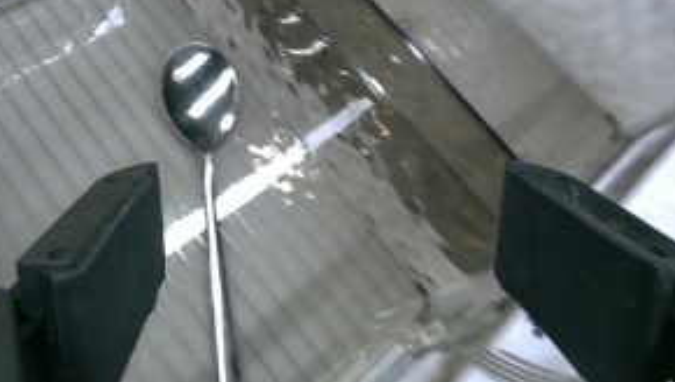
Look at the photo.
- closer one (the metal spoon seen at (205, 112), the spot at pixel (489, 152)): the spot at pixel (489, 152)
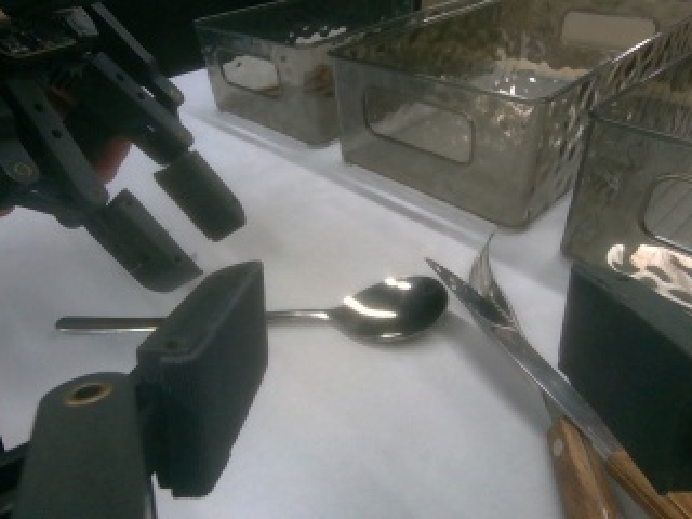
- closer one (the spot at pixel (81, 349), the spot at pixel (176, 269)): the spot at pixel (176, 269)
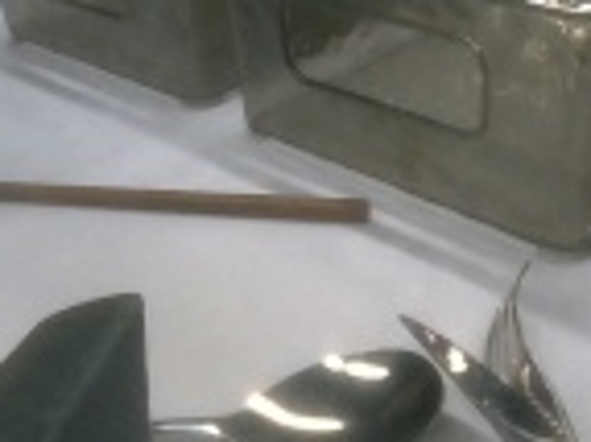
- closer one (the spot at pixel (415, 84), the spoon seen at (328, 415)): the spoon seen at (328, 415)
